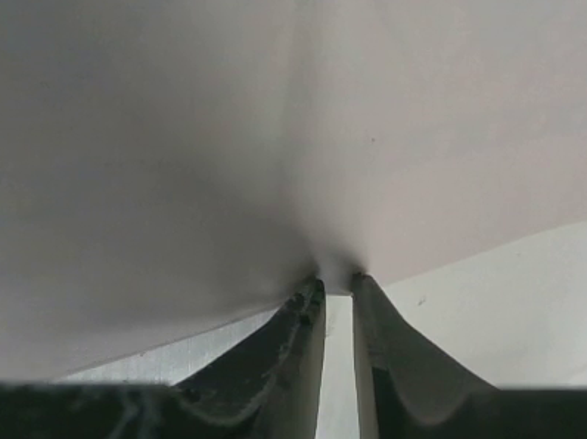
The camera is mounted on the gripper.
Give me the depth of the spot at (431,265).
0.172 metres.
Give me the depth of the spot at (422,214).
0.154 metres.
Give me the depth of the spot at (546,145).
0.163 metres.
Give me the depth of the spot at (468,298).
0.196 metres.
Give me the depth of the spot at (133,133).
0.100 metres.
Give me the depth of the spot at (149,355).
0.136 metres.
